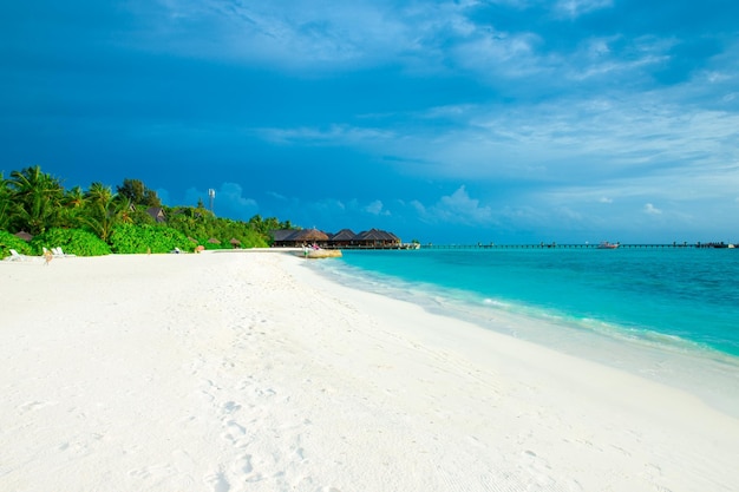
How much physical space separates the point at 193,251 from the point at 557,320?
36934mm

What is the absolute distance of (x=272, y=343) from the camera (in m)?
5.66

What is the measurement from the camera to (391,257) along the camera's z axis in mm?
52406

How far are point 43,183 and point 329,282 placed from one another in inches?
910

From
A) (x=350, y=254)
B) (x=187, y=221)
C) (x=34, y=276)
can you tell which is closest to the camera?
(x=34, y=276)

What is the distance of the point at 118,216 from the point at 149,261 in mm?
16343

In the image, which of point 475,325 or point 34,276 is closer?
point 475,325

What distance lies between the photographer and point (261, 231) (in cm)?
7481

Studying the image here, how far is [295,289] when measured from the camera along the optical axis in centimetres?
1288

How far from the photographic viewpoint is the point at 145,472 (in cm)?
242

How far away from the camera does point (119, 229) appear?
30.9m

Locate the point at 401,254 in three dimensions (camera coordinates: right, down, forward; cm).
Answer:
(546, 139, 6912)

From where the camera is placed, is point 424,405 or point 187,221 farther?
point 187,221

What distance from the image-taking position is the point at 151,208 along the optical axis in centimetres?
5347

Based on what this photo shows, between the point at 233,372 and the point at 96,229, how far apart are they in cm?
3032

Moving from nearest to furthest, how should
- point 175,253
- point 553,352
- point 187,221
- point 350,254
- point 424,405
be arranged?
point 424,405 < point 553,352 < point 175,253 < point 187,221 < point 350,254

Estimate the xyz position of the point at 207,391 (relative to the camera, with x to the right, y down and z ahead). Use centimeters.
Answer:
(-148, 133, 375)

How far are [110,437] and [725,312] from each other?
15.1 m

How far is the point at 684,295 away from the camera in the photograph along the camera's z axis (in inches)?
622

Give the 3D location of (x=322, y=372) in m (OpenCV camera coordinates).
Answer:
(-0.52, 1.40, 4.55)

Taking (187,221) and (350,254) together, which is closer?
(187,221)

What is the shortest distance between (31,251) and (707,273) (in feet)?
133

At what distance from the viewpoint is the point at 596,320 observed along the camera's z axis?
10.5 meters
